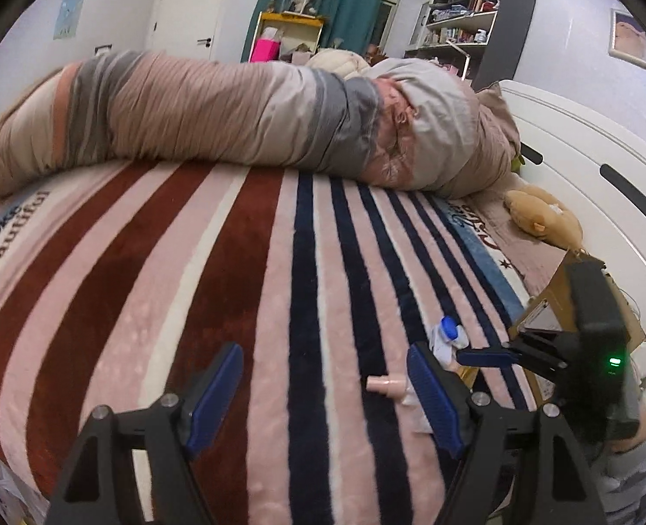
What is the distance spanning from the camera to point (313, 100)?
464 millimetres

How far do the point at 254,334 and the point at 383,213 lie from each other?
37.9cm

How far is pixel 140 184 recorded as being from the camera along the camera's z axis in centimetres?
39.5

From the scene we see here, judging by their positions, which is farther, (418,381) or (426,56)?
(426,56)

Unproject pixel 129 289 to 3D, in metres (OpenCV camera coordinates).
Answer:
(-0.213, 0.027, 0.237)

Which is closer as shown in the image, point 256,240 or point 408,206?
point 256,240

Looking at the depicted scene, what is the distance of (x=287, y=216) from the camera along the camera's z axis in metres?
0.428

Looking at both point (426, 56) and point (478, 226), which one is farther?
point (426, 56)

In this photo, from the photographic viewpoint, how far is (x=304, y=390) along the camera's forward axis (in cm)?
21.5

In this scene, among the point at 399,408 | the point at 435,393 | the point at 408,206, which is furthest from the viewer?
the point at 408,206

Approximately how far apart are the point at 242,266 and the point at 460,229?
512 mm

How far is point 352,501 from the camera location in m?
0.145

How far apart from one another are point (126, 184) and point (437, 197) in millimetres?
762

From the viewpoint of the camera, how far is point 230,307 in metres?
0.264

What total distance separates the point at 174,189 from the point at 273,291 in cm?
28.2

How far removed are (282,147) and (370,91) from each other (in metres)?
0.238

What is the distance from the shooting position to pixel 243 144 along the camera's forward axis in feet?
1.555

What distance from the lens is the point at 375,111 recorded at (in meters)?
0.502

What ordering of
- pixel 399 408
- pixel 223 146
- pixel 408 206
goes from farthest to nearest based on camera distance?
1. pixel 408 206
2. pixel 223 146
3. pixel 399 408

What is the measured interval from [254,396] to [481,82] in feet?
5.761

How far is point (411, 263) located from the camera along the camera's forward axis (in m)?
0.412

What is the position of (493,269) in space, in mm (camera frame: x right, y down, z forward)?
(354, 11, 476)

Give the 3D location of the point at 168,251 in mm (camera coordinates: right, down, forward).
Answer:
(-194, -16, 296)
